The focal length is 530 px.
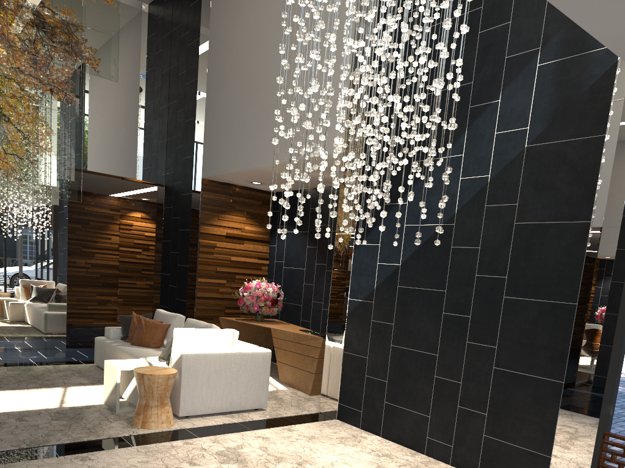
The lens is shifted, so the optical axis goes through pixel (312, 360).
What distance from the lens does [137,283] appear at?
468 inches

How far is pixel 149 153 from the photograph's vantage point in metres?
8.69

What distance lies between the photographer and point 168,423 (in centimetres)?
485

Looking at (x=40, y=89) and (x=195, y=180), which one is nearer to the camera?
(x=40, y=89)

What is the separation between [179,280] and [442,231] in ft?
19.2

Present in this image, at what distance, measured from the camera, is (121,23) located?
8075 mm

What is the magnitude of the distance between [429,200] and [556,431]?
2.20m

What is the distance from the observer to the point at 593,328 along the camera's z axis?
11.7 ft

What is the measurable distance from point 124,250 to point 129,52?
170 inches

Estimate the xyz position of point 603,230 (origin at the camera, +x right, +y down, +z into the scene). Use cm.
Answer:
(193, -87, 350)

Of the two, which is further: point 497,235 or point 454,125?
point 497,235

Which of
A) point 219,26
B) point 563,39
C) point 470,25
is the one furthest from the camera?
point 219,26

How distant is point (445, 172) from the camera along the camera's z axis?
11.4 ft

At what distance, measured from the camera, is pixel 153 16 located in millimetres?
8345

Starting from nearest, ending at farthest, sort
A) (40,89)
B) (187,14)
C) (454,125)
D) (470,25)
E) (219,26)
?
1. (454,125)
2. (470,25)
3. (40,89)
4. (219,26)
5. (187,14)

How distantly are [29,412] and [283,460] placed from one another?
2.52 metres

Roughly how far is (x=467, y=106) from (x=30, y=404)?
4.84m

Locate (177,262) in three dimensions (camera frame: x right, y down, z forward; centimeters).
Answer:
(-222, -160, 865)

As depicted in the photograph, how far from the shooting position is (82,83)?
708 centimetres

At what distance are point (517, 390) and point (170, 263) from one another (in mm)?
6529

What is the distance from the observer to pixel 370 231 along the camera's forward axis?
17.0ft

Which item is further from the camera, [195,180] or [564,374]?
[195,180]

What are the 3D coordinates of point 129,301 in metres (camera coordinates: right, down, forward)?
(-4.13, -1.31, 11.85)
